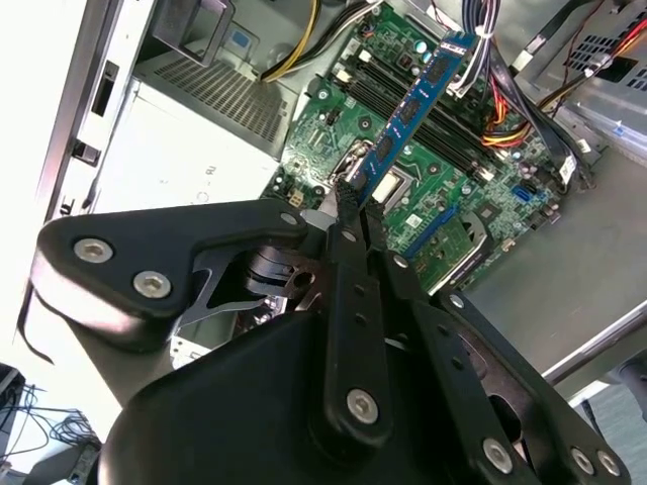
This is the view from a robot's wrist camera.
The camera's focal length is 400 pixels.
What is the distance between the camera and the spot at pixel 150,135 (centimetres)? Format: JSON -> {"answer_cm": 20.4}
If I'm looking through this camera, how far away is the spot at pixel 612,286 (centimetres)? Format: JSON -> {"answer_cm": 29.1}
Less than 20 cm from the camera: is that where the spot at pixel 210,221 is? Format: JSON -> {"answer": true}
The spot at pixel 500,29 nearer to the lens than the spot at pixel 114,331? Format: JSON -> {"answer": false}
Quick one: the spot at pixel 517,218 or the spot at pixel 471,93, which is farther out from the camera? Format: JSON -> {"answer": "spot at pixel 517,218"}
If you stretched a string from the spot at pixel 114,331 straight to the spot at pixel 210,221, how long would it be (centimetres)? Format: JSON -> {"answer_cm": 3.6}
